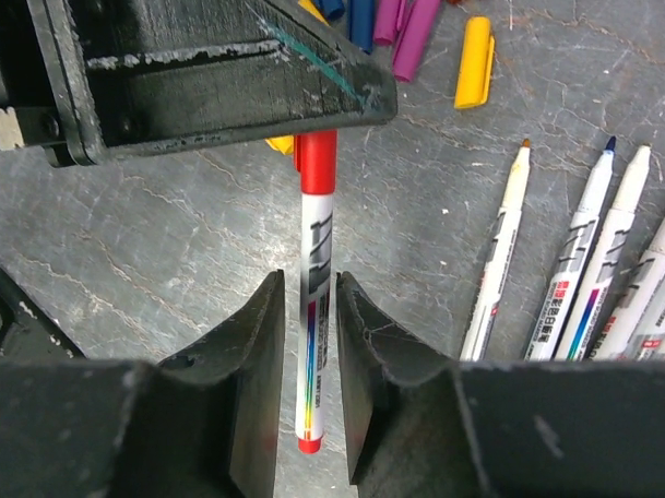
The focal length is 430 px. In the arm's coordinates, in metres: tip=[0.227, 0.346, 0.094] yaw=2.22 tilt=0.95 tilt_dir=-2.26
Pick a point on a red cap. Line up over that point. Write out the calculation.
Red cap: pixel (317, 147)
Where the gripper would land: (310, 285)
Error right in the image ≈ 0.009 m
Error up in the image ≈ 0.043 m
Image right, in the arm's axes = (cos(yaw), sin(yaw)) = (cos(2.22), sin(2.22)) = (-0.605, 0.797)
Image up, in the arm's axes = (-sin(yaw), cos(yaw)) = (-0.797, -0.605)
Move = error right × image right + error up × image up = 0.009 × (-0.605, 0.797) + 0.043 × (-0.797, -0.605) = (-0.040, -0.019) m
Goal = tip + move = (0.227, 0.346) + (-0.040, -0.019) = (0.187, 0.327) m
Distance to move = √((-0.040)² + (-0.019)²) = 0.044 m
Lined up to begin with (within 0.02 m)? 0.044 ≥ 0.02, so no
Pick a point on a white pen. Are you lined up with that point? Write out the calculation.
White pen: pixel (510, 209)
Where the gripper would land: (310, 285)
Error right in the image ≈ 0.074 m
Error up in the image ≈ 0.032 m
Image right, in the arm's axes = (cos(yaw), sin(yaw)) = (cos(2.22), sin(2.22)) = (-0.605, 0.797)
Image up, in the arm's axes = (-sin(yaw), cos(yaw)) = (-0.797, -0.605)
Move = error right × image right + error up × image up = 0.074 × (-0.605, 0.797) + 0.032 × (-0.797, -0.605) = (-0.070, 0.040) m
Goal = tip + move = (0.227, 0.346) + (-0.070, 0.040) = (0.157, 0.386) m
Distance to move = √((-0.070)² + 0.040²) = 0.081 m
Lined up (within 0.02 m)? 0.081 ≥ 0.02, so no
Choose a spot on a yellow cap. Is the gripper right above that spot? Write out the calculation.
Yellow cap: pixel (479, 42)
Where the gripper would land: (310, 285)
Error right in the image ≈ 0.061 m
Error up in the image ≈ 0.109 m
Image right, in the arm's axes = (cos(yaw), sin(yaw)) = (cos(2.22), sin(2.22)) = (-0.605, 0.797)
Image up, in the arm's axes = (-sin(yaw), cos(yaw)) = (-0.797, -0.605)
Move = error right × image right + error up × image up = 0.061 × (-0.605, 0.797) + 0.109 × (-0.797, -0.605) = (-0.124, -0.017) m
Goal = tip + move = (0.227, 0.346) + (-0.124, -0.017) = (0.103, 0.329) m
Distance to move = √((-0.124)² + (-0.017)²) = 0.125 m
Lined up (within 0.02 m)? 0.125 ≥ 0.02, so no
